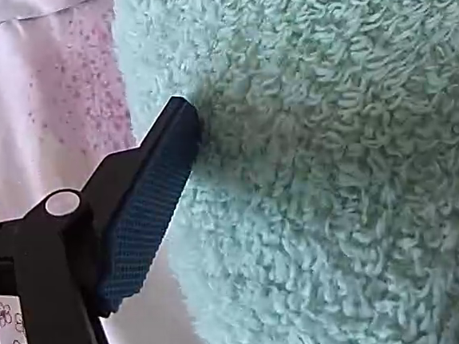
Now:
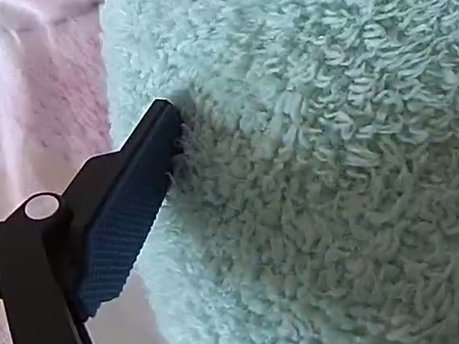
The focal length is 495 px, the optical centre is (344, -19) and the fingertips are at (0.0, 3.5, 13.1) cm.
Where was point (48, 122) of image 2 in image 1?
[61, 116]
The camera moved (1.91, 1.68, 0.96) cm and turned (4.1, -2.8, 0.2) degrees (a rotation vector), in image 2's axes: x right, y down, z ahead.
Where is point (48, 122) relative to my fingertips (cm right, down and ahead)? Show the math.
Match in image 1: (61, 116)
Lens distortion: too large to triangulate
Estimated depth ≈ 26.1 cm
Right of the camera ≈ -18.6 cm
Down from the camera ≈ 8.9 cm
Offset = (right, down, depth) − fingertips = (-18.6, 8.9, 26.1) − (0.0, 3.5, 13.1) = (-18.6, 5.4, 13.0) cm
Is that point where the fingertips would close? no
